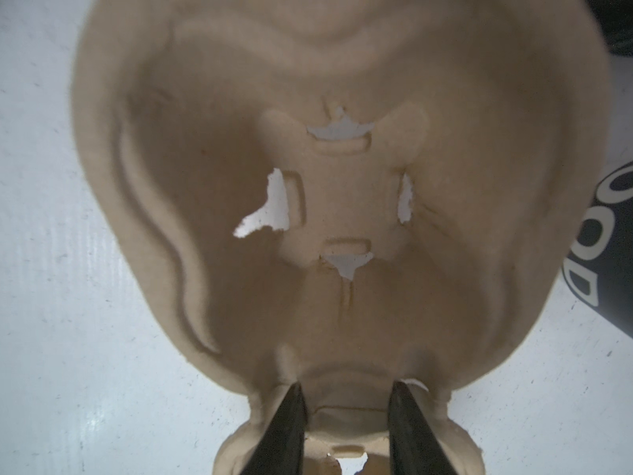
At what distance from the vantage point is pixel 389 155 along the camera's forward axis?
3.60 inches

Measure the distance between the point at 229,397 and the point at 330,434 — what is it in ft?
0.28

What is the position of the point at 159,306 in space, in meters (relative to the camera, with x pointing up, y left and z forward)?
(-0.017, 0.039, 0.070)

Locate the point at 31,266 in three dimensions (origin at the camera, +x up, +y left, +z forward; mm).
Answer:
(-13, 131, 135)

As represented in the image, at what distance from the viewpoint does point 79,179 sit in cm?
12.3

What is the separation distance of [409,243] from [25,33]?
0.16 m

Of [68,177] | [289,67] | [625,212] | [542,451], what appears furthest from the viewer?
[542,451]

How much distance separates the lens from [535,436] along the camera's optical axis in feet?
0.50

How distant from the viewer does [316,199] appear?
0.344ft

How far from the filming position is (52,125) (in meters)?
0.12

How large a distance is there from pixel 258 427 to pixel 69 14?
15.0 centimetres

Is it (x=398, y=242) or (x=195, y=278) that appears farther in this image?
(x=398, y=242)

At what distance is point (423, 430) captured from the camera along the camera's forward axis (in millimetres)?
63

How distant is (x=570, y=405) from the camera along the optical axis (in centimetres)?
14.5

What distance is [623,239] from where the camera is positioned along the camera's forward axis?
0.08 meters

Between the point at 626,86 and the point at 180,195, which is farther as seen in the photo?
the point at 626,86

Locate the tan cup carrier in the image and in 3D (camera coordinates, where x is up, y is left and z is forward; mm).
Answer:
(345, 206), at (11, -13, 106)

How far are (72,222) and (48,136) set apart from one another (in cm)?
3.3
